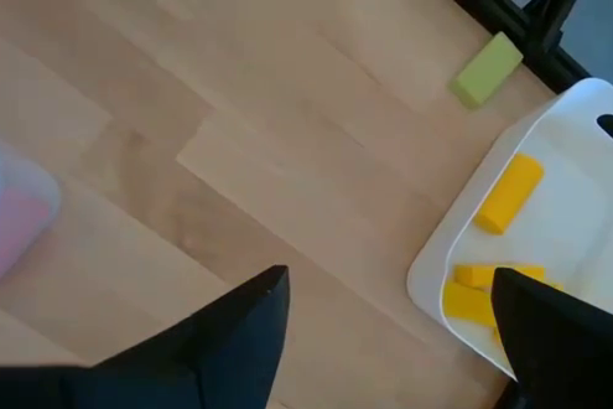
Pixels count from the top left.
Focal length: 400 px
Input: If the robot shifts sideways to the camera's left, does it go away from or toward the light green block @ (497,61)? Format: JSON
Output: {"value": "away from"}
Input: If this photo were cut into a left photo and a right photo, which one, right or left, would the light green block @ (497,61) mostly be missing from? Format: JSON
Output: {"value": "left"}
